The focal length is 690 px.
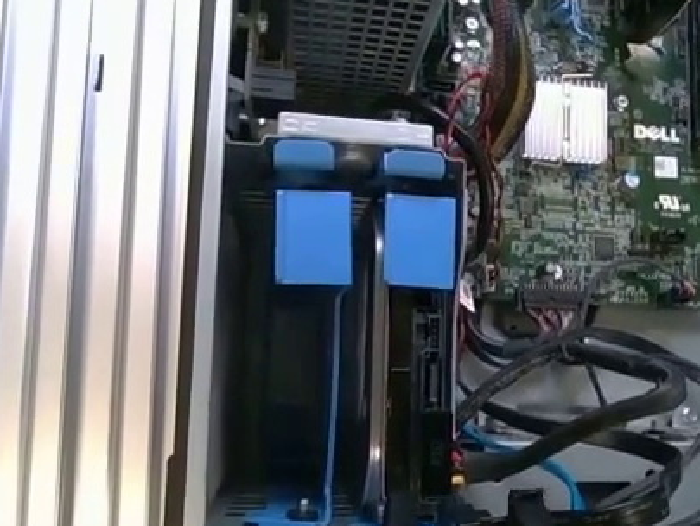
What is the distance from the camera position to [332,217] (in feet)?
0.63

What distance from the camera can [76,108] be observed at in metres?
0.35

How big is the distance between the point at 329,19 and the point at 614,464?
189 millimetres

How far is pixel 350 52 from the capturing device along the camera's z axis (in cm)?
26.6

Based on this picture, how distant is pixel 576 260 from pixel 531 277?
2.6 centimetres

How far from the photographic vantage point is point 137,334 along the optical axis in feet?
1.09

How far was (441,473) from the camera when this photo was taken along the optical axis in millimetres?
183

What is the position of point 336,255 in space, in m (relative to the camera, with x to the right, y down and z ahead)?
(-0.003, -0.002, 0.189)

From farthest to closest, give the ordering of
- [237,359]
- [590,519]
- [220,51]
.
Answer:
[237,359] → [220,51] → [590,519]

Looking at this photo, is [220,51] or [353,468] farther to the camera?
[353,468]

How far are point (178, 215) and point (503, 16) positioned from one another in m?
0.18

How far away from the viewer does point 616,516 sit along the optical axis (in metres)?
0.15

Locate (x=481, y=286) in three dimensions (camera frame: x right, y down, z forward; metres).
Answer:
(0.064, 0.011, 0.327)

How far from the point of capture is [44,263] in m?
0.33

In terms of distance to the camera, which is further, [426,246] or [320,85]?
[320,85]

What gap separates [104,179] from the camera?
345 mm

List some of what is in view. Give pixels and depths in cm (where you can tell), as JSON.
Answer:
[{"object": "green motherboard", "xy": [688, 215], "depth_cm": 34.6}, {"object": "disk", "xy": [420, 364], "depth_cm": 19.0}, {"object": "flat blue cable", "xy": [548, 466]}]

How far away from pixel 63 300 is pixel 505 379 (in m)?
0.22
